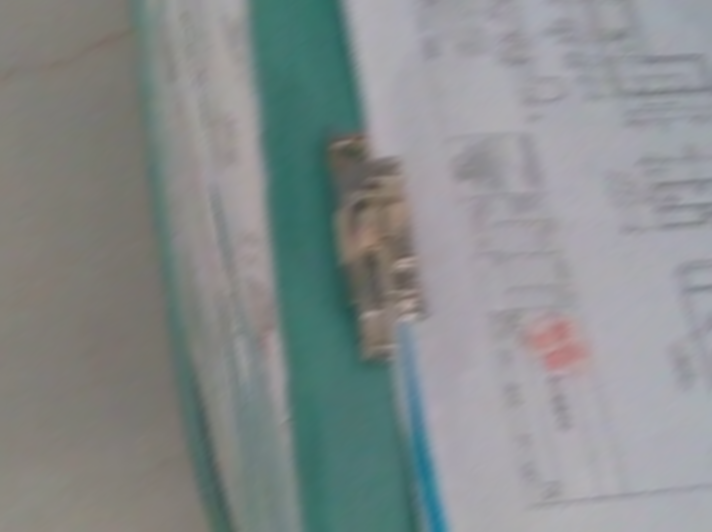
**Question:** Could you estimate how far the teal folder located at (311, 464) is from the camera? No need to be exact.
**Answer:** ~29 centimeters

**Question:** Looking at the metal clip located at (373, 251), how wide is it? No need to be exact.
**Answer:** ~3 centimeters

